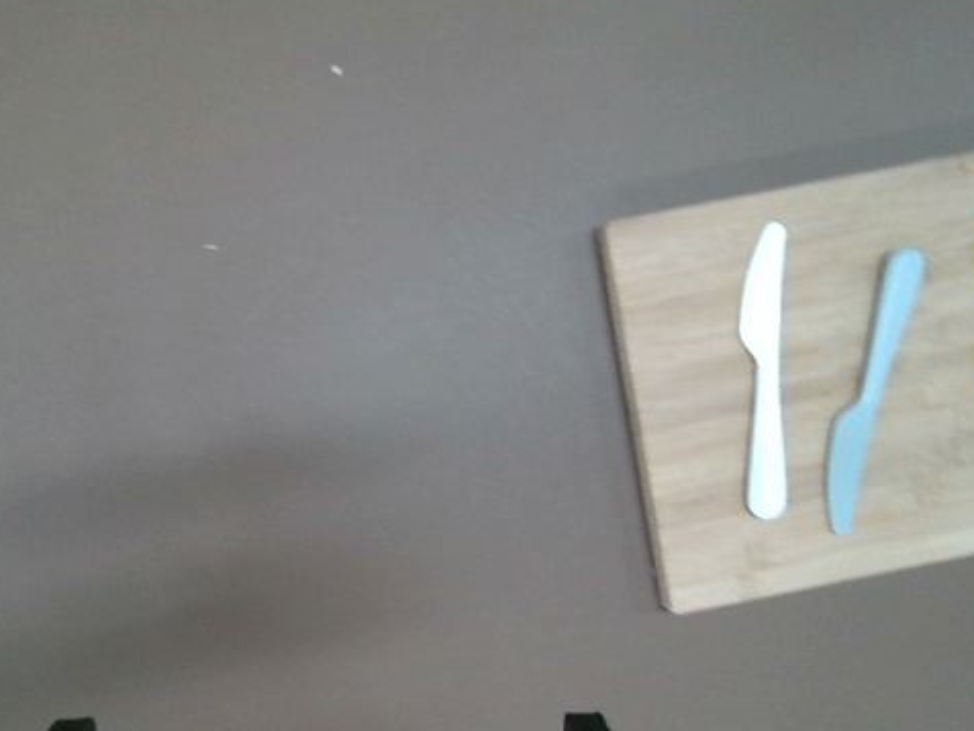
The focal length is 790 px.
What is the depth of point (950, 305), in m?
0.47
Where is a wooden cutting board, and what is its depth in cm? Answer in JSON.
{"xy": [946, 478], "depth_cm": 47.4}
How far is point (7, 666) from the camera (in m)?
0.48
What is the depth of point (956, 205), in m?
0.46
